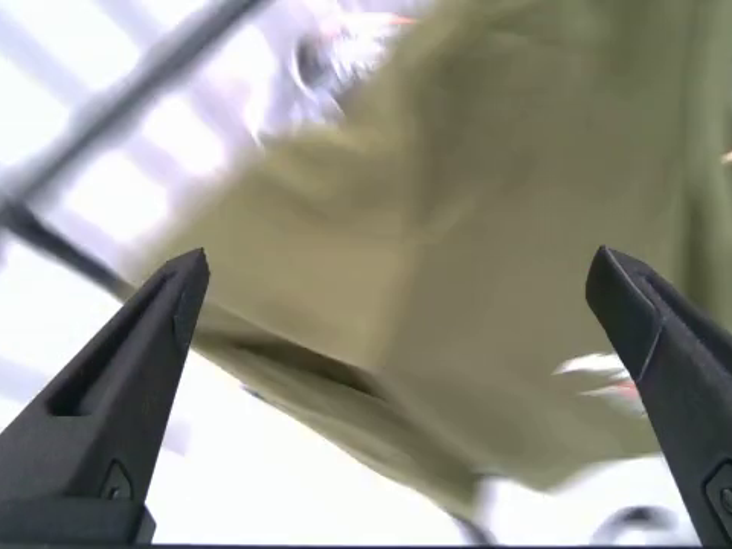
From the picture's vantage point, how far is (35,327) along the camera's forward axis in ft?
3.594

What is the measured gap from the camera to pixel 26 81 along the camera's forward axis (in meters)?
0.827

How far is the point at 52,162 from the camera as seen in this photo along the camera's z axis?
374 mm

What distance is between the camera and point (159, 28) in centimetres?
87.8

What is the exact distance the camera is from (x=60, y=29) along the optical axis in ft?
2.657

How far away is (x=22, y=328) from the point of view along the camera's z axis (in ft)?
3.546

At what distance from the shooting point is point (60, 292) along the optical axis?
1081mm

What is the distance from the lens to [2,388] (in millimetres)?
1130
